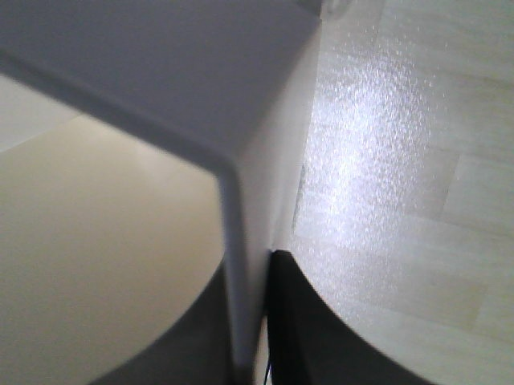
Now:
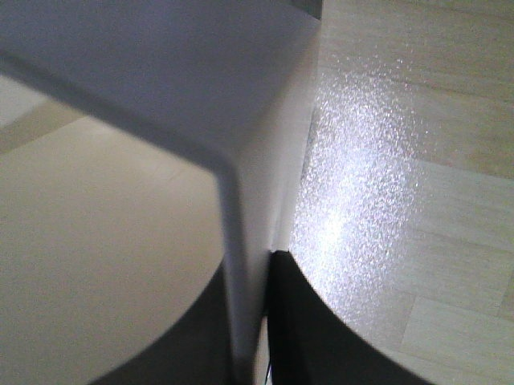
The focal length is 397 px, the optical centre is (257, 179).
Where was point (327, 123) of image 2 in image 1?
out of view
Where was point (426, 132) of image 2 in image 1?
out of view
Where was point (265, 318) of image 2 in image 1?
on the gripper
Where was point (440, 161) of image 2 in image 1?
out of view
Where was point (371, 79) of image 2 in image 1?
out of view
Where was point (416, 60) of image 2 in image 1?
out of view
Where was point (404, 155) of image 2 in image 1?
out of view
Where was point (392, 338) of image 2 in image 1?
[441, 199]
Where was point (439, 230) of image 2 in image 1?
[495, 69]
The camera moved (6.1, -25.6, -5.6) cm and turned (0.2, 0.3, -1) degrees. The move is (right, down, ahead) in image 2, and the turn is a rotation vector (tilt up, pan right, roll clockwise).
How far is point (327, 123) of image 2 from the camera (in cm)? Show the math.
In image 1: out of view, so can't triangulate
Depth ≈ 70.2 cm
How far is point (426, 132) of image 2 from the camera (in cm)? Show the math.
In image 1: out of view, so can't triangulate
Depth ≈ 67.6 cm
